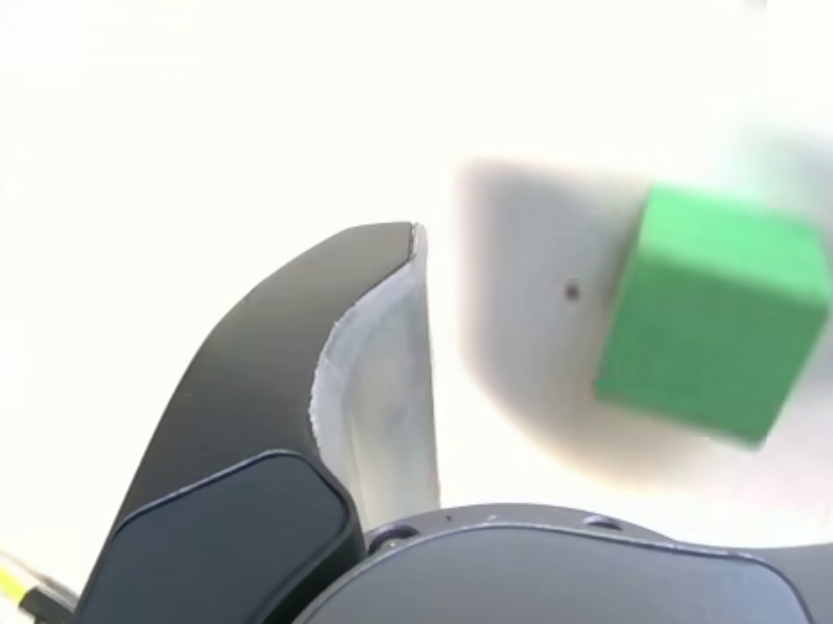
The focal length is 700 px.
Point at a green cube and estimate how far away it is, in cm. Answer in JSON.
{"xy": [723, 303], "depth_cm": 14.7}
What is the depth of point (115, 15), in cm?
20.8
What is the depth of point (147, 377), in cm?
28.2
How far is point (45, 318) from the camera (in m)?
0.287
